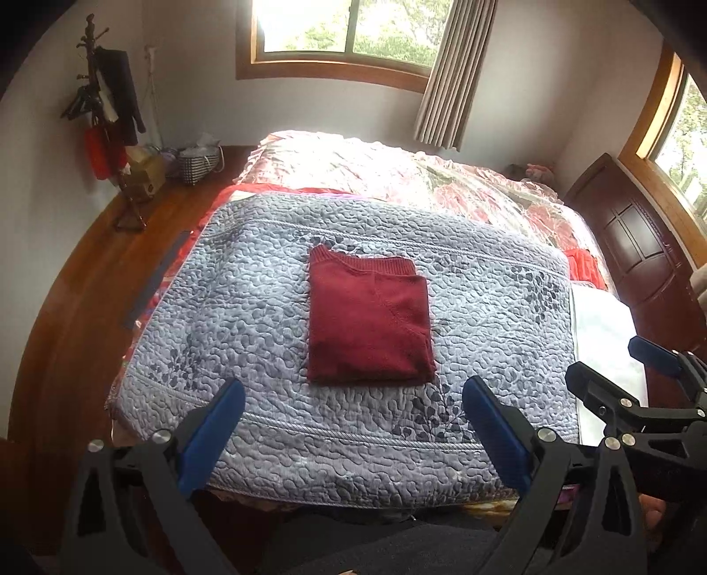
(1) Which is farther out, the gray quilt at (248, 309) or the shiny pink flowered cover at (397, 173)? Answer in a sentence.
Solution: Between the gray quilt at (248, 309) and the shiny pink flowered cover at (397, 173), the more distant from the lens is the shiny pink flowered cover.
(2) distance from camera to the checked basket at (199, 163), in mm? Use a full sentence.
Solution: The distance from the camera to the checked basket at (199, 163) comes out to 1764 millimeters.
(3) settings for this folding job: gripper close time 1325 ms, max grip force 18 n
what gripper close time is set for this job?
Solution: 1325 ms
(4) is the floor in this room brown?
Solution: yes, it's brown
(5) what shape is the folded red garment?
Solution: it's folded into a rough rectangle.
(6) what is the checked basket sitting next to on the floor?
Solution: a brown cardboard box
